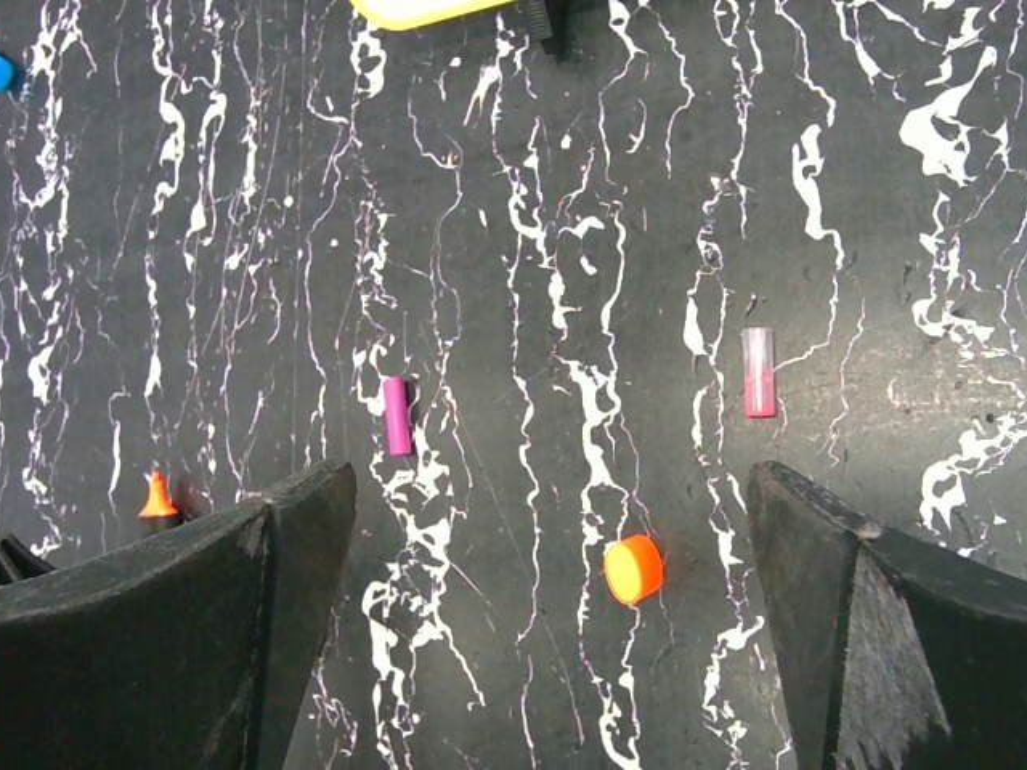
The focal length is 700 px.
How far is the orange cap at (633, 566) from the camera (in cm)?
30.6
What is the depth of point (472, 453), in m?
0.37
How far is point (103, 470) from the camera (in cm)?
47.8
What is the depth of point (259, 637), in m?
0.10
